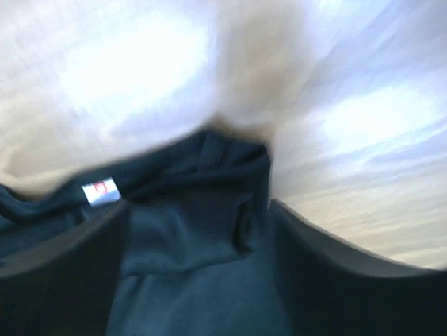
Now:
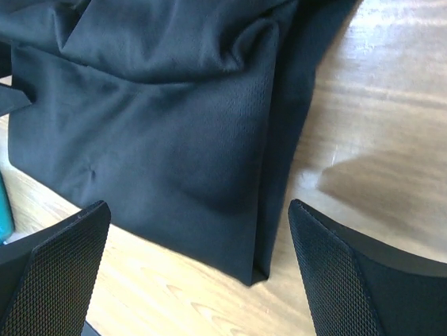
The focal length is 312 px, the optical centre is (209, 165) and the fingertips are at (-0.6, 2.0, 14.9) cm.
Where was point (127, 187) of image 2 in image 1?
[183, 334]
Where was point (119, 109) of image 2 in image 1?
[138, 284]
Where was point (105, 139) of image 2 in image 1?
[139, 310]
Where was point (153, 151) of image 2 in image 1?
[195, 302]
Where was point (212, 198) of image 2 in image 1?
[255, 310]
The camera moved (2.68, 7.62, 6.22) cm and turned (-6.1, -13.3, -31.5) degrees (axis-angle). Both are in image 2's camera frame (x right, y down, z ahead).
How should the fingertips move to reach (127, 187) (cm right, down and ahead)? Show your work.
Same point in image 1: (183, 334)
Lens distortion: small
With the camera's turn undone = (183, 334) rotated by (6.1, 13.3, 31.5) degrees = (181, 275)
Shift in y = 275 − 187 = 88 px
Pixels from centre = 275 − 165 = 110 px
Depth = (focal length × move down − pixels from centre × move ahead) / shift = (312 × 7.62 − 110 × 6.22) / 88 = (2377.44 − 684.2) / 88 = 1693.24 / 88 = 19.2 cm
Right of the camera = (x − centre x) × depth / focal length = (127 − 209) × 19.2 / 312 = -5.0 cm
Down from the camera = (y − centre y) × depth / focal length = (187 − 165) × 19.2 / 312 = 1.4 cm
From the fingertips = (right, down, depth) − fingertips = (-5.0, 1.4, 19.2) − (-0.6, 2.0, 14.9) = (-4.4, -0.6, 4.3) cm
Would closing now pinch that exact spot? no
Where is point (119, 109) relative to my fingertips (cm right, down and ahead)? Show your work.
Same point in image 1: (138, 284)
Lens distortion: small
With the camera's turn undone = (138, 284) rotated by (6.1, 13.3, 31.5) degrees = (170, 213)
Shift in y = 213 − 109 = 104 px
Pixels from centre = 213 − 165 = 48 px
Depth = (focal length × move down − pixels from centre × move ahead) / shift = (312 × 7.62 − 48 × 6.22) / 104 = (2377.44 − 298.56) / 104 = 2078.88 / 104 = 20.0 cm
Right of the camera = (x − centre x) × depth / focal length = (119 − 209) × 20.0 / 312 = -5.8 cm
Down from the camera = (y − centre y) × depth / focal length = (109 − 165) × 20.0 / 312 = -3.6 cm
From the fingertips = (right, down, depth) − fingertips = (-5.8, -3.6, 20.0) − (-0.6, 2.0, 14.9) = (-5.2, -5.6, 5.1) cm
Would closing now pinch that exact spot? no
